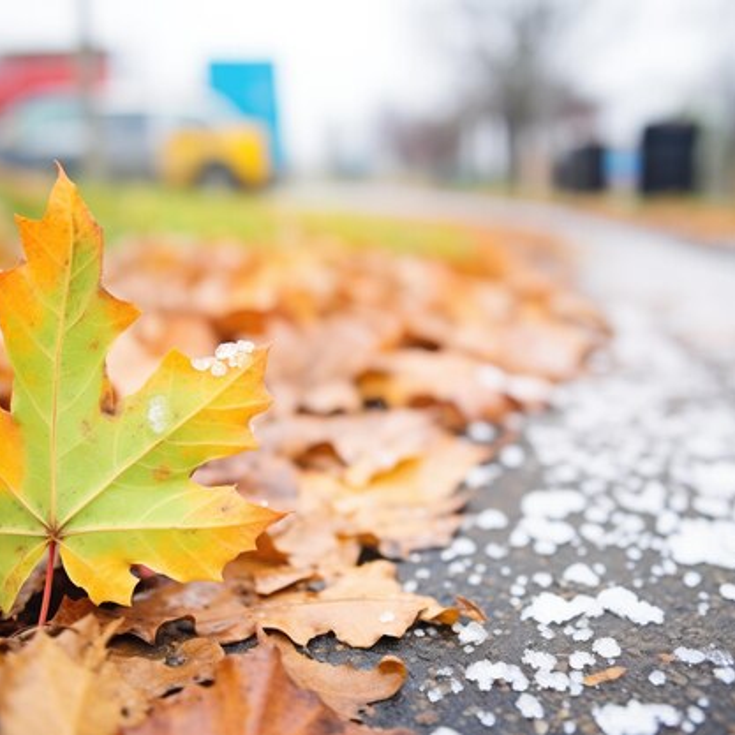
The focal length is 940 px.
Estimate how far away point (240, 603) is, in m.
0.293
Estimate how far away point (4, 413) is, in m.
0.277
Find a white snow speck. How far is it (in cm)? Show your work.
Pixel: (591, 607)
Opposite edges: (522, 610), (661, 610)
Span in the image = 661 - 522 = 139 px
True span ~ 4.4 cm
Depth = focal length * true span / span in the image = 940 * 4.4 / 139 = 29.8 cm
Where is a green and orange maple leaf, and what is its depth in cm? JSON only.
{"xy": [62, 429], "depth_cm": 27.9}
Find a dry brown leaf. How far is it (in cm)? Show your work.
Pixel: (323, 610)
Opposite edges: (193, 617), (457, 610)
Span in the image = sqrt((457 - 193)**2 + (617 - 610)**2) = 264 px
True span ~ 8.2 cm
Depth = focal length * true span / span in the image = 940 * 8.2 / 264 = 29.2 cm
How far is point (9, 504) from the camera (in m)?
0.278
